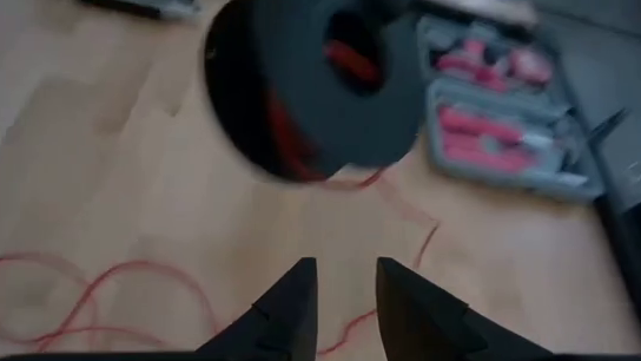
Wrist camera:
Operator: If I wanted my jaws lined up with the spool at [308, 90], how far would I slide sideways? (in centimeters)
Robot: Left by 1.1 centimetres
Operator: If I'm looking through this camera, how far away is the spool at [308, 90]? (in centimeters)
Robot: Approx. 9.6 centimetres
